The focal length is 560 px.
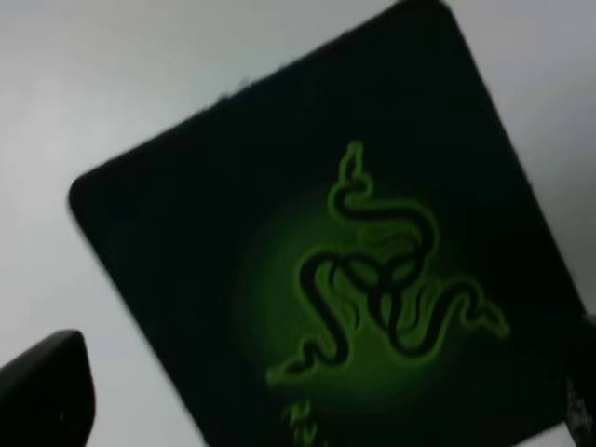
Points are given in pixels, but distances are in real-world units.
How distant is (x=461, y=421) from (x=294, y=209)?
174 millimetres

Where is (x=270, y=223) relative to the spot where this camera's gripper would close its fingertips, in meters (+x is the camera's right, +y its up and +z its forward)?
(-0.024, 0.032, 0.217)

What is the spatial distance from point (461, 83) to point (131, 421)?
0.29m

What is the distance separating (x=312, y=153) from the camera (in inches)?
13.22

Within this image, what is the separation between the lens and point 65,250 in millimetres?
340

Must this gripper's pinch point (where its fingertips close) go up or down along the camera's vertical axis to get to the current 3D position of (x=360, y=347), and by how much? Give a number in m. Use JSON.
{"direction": "down", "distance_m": 0.046}

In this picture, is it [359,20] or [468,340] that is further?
[468,340]

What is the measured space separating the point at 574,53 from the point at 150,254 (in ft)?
0.92

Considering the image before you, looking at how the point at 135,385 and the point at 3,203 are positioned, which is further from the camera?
the point at 3,203

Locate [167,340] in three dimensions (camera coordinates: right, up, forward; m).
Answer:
(-0.084, -0.070, 0.350)

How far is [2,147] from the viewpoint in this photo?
33.0cm

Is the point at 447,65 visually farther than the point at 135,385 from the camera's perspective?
Yes

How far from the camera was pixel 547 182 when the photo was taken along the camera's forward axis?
347 mm

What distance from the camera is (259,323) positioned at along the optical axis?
350 millimetres

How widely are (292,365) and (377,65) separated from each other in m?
0.19

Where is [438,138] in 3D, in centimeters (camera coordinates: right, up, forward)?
(8.0, 5.3, 33.8)

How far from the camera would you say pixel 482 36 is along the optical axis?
1.091 feet

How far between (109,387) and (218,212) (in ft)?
0.81

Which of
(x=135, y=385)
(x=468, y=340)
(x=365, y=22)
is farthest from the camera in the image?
(x=468, y=340)

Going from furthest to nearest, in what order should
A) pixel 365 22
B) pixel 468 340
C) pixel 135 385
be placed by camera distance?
pixel 468 340, pixel 365 22, pixel 135 385

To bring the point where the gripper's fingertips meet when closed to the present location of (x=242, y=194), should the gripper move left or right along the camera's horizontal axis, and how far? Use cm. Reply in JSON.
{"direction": "left", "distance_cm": 4.0}

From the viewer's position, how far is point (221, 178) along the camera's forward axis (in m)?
0.34

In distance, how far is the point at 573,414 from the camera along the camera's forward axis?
0.306 ft

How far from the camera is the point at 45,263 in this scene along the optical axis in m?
0.34

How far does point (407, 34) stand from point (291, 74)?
7.1cm

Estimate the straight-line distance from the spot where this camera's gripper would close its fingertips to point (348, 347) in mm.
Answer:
236

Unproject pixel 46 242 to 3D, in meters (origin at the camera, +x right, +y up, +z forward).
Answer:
(-0.153, -0.009, 0.339)
